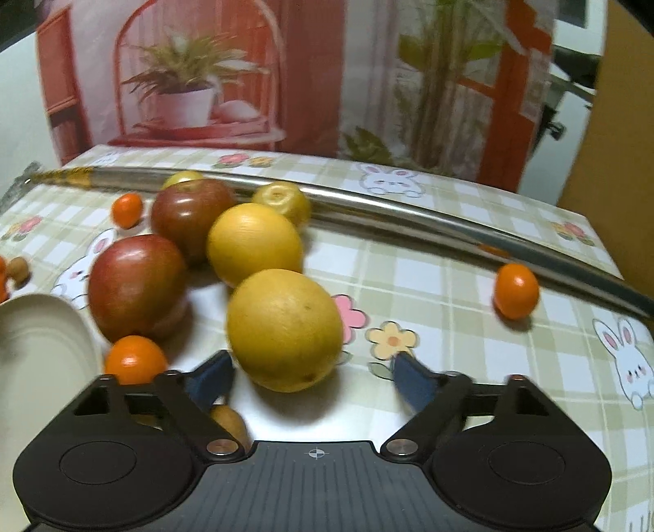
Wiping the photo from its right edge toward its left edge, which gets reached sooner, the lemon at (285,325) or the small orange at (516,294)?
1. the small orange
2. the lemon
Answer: 1
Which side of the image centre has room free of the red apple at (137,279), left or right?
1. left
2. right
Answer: 2
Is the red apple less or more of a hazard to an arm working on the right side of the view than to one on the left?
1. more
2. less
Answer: 2
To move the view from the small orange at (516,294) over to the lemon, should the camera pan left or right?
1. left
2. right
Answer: 1
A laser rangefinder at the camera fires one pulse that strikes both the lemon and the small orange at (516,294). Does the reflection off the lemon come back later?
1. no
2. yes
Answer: 1
